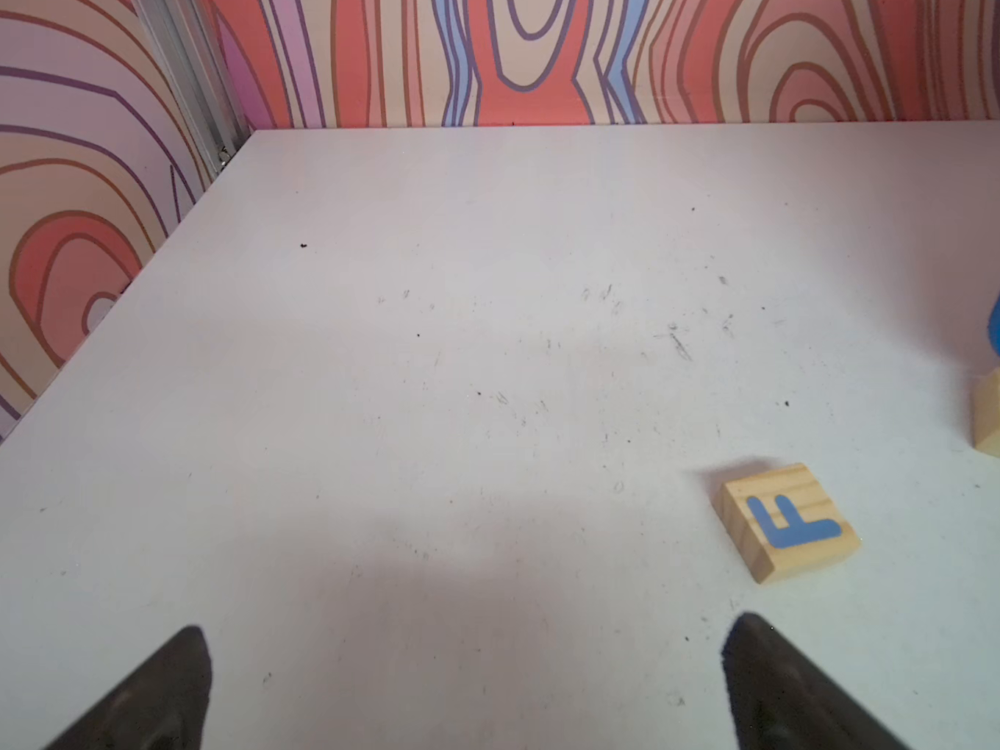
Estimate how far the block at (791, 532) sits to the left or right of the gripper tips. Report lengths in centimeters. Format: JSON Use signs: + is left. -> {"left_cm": -10.9}
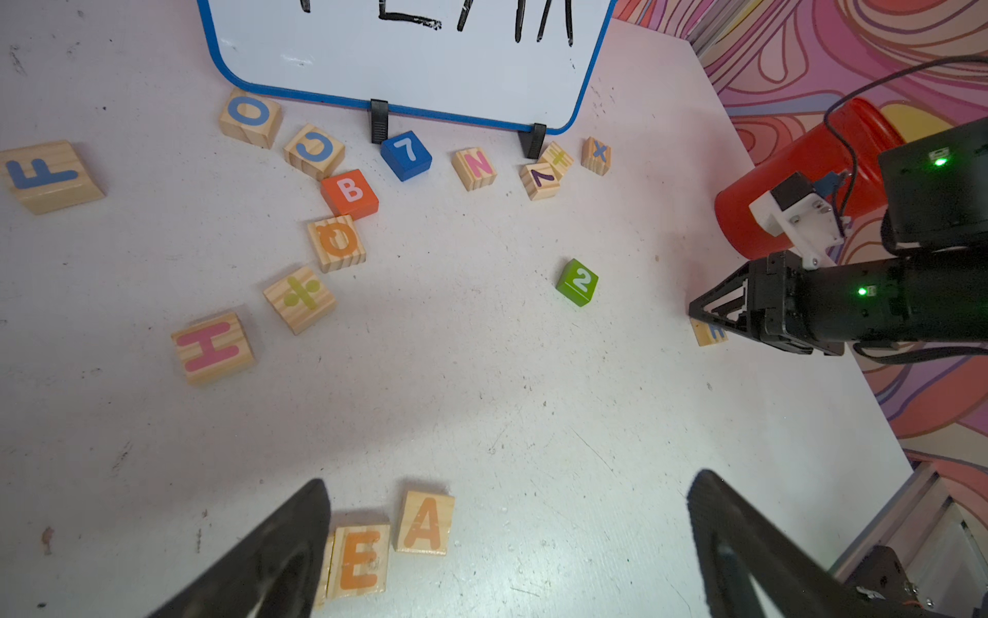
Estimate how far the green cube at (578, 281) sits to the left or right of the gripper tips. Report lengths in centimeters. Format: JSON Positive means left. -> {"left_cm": -7.4}
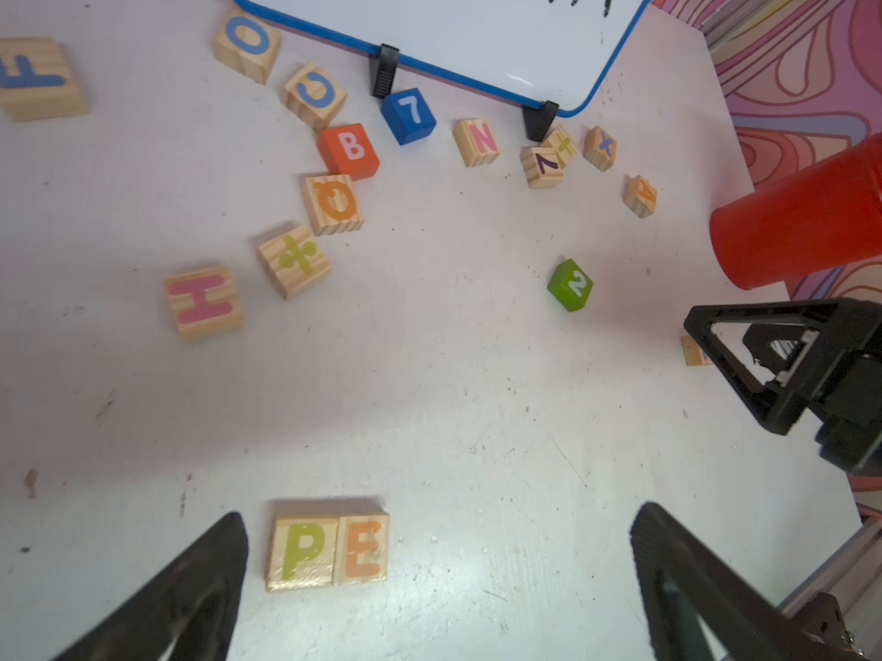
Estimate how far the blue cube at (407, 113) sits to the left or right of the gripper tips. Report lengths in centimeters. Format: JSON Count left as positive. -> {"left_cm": 1.2}
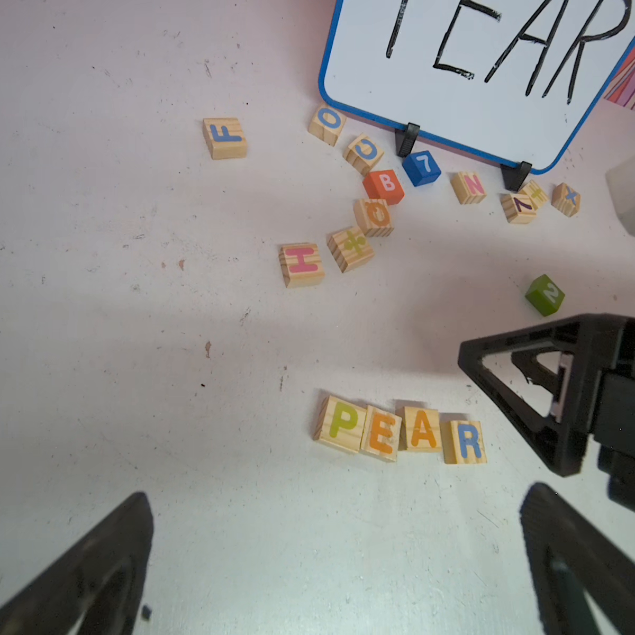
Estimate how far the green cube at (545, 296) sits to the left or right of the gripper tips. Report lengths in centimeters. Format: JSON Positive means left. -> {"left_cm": -22.7}
